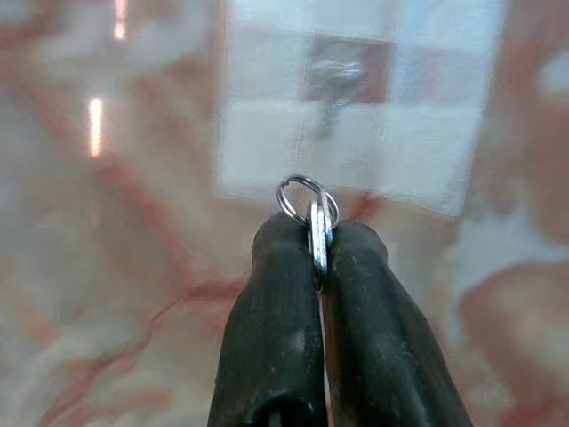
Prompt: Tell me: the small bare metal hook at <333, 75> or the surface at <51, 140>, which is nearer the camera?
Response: The small bare metal hook at <333, 75>

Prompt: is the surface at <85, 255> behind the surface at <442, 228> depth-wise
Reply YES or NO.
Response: YES

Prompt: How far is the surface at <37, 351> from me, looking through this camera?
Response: Approximately 24.7 centimeters

